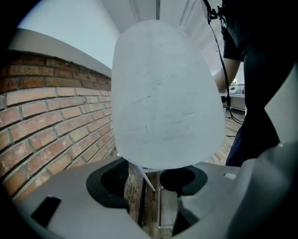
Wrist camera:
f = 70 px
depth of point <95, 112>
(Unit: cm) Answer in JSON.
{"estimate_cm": 43.1}

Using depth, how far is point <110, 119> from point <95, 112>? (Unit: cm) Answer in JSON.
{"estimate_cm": 16.2}

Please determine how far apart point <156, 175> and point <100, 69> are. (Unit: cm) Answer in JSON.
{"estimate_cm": 147.2}

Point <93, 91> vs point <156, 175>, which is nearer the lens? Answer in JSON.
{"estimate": "point <93, 91>"}

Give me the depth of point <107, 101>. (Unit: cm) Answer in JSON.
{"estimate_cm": 59.9}

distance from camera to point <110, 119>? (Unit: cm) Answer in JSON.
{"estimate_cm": 58.0}

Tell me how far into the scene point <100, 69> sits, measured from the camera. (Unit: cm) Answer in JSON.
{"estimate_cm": 42.6}

